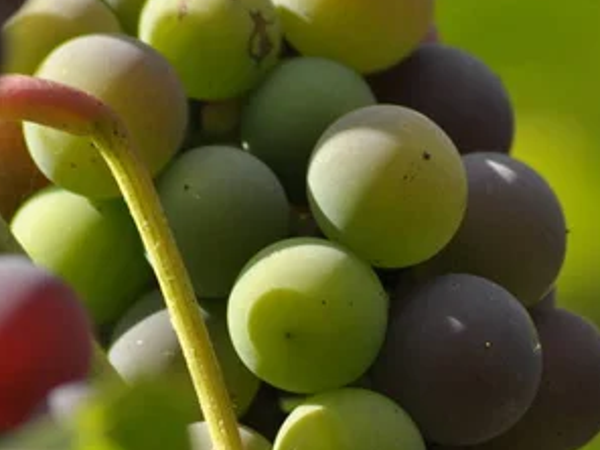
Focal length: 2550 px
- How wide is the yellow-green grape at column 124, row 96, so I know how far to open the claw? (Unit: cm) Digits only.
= 1.4
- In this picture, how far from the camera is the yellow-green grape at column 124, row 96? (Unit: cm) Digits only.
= 21.6
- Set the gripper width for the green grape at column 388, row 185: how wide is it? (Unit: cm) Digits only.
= 1.4
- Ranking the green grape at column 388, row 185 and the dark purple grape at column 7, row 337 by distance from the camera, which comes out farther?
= green grape
